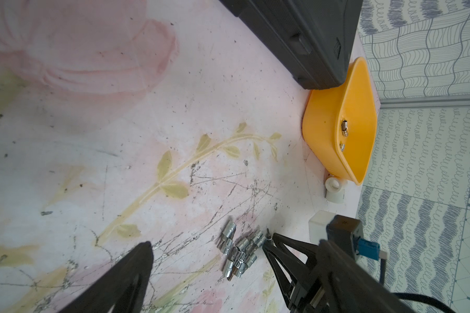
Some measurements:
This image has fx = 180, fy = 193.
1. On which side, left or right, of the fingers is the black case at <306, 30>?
Right
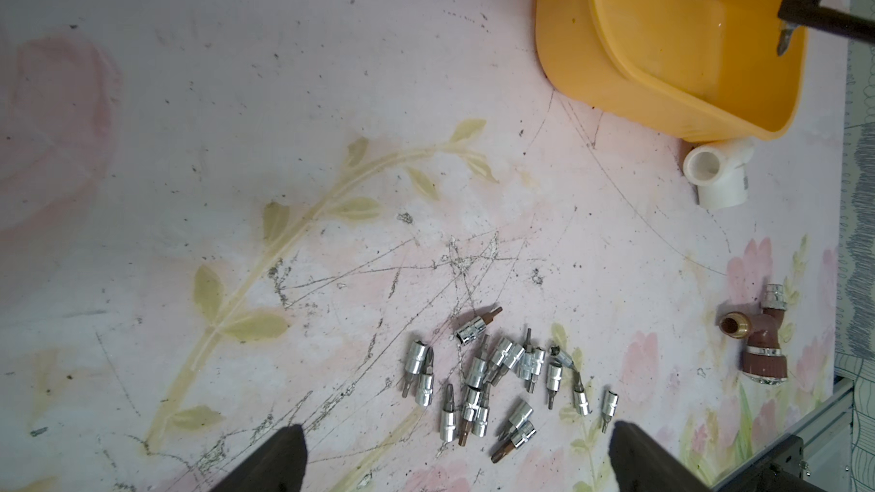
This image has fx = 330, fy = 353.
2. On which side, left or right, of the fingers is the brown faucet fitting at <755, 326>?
Right
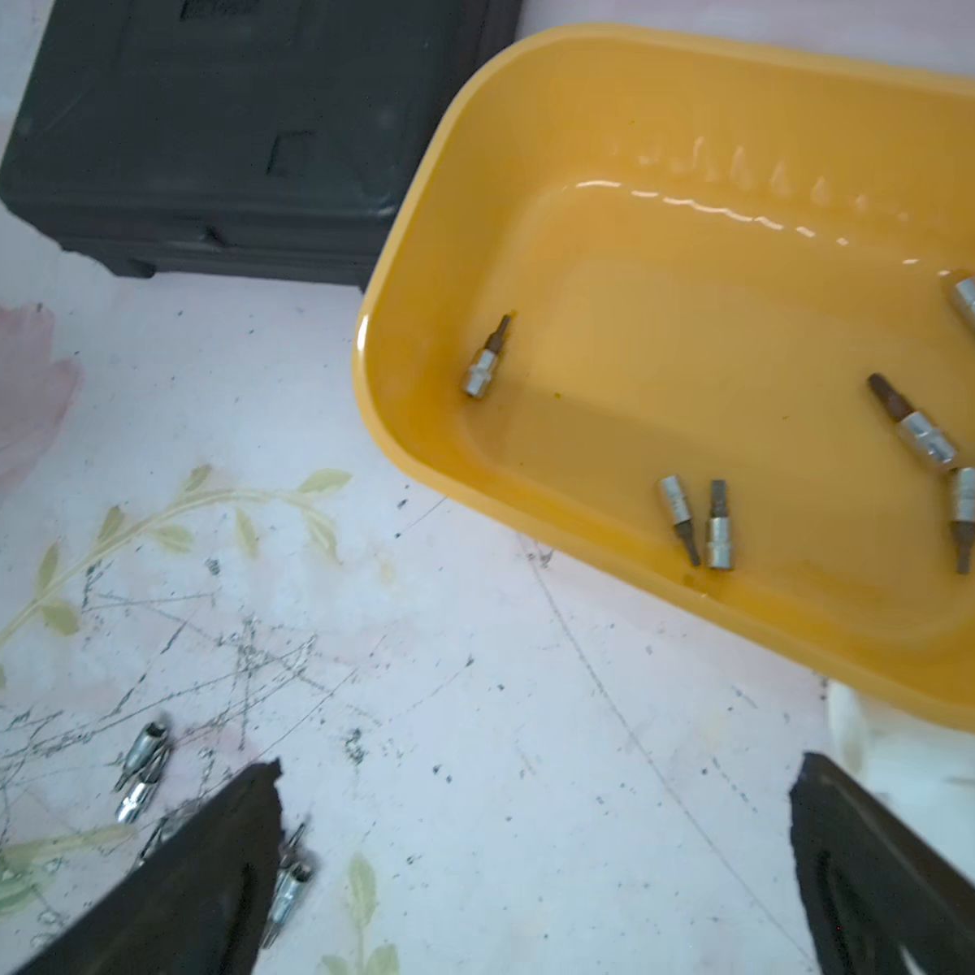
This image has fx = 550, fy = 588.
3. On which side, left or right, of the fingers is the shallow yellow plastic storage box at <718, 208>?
Right
